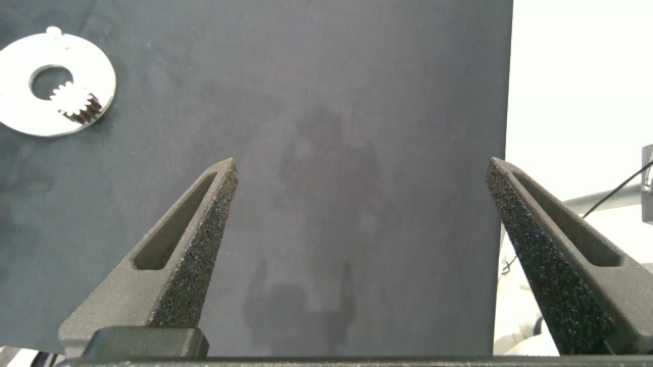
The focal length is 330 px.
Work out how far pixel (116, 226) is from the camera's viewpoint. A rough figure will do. It's about 39 cm away.
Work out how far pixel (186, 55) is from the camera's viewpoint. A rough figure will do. It's about 46 cm away.
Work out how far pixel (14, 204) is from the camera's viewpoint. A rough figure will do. It's about 38 cm away.
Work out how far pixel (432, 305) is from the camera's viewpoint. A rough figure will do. It's about 43 cm away.
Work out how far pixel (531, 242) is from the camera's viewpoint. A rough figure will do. It's about 10 cm away.
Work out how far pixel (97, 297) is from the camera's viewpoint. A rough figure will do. It's about 7 cm away.
